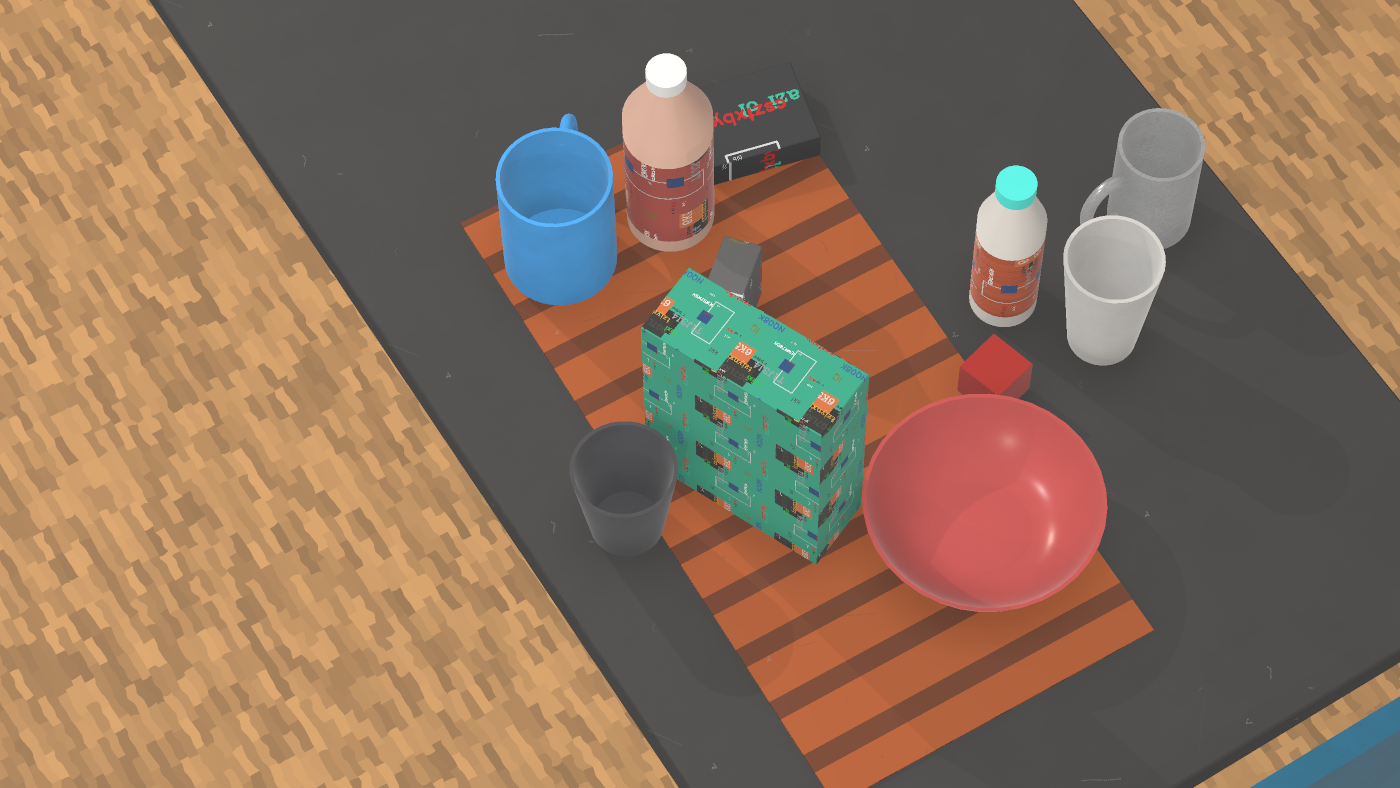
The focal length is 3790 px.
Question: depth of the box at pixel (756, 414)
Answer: approximately 2.64 meters

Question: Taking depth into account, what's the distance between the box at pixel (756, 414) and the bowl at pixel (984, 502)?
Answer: approximately 0.24 meters

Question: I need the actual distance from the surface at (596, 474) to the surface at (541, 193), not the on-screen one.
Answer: approximately 0.25 meters

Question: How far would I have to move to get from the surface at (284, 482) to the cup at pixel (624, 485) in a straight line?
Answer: approximately 1.05 meters

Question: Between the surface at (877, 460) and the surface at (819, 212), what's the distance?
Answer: approximately 0.25 meters

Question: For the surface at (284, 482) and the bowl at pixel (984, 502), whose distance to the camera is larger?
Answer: the surface at (284, 482)

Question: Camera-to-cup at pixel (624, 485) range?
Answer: approximately 2.80 meters

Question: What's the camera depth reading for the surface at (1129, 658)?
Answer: approximately 2.74 meters

